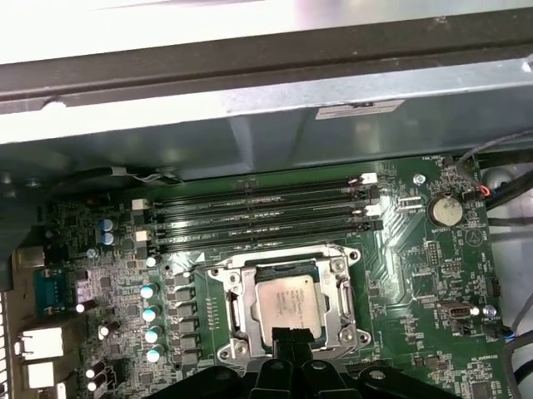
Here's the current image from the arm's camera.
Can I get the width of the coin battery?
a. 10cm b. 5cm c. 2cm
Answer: c
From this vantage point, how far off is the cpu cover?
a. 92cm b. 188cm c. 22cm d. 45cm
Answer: c
